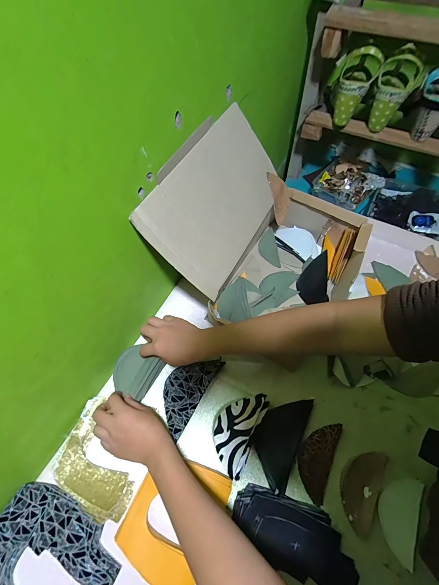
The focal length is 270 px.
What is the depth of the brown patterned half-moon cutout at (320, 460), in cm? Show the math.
Edges: (338, 423), (316, 506)
Physical span ~ 14.0 cm
Span in pixels = sqrt((338 - 316)**2 + (506 - 423)**2) = 86 px
Depth = focal length * physical span / span in pixels = 270 * 14.0 / 86 = 44.0 cm
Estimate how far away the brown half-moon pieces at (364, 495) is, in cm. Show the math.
Edges: (377, 451), (358, 537)
Physical span ~ 13.8 cm
Span in pixels = sqrt((377 - 358)**2 + (537 - 451)**2) = 88 px
Depth = focal length * physical span / span in pixels = 270 * 13.8 / 88 = 42.3 cm
